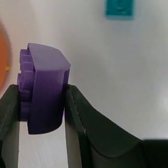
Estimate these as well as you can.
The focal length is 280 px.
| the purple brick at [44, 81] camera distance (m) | 0.129 |
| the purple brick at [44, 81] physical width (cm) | 2.3 |
